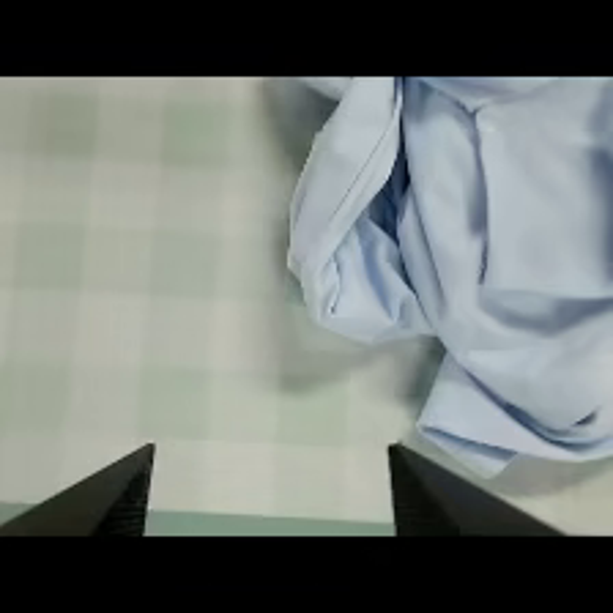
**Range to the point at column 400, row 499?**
About 18.4 cm

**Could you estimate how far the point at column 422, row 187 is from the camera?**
About 32.0 cm

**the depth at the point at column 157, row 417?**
About 35.8 cm

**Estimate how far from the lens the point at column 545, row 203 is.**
About 31.3 cm

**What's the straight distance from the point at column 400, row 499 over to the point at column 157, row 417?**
About 20.2 cm

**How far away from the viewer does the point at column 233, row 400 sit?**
About 36.2 cm

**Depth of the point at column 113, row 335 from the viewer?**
About 36.3 cm

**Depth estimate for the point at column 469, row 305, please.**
About 31.8 cm

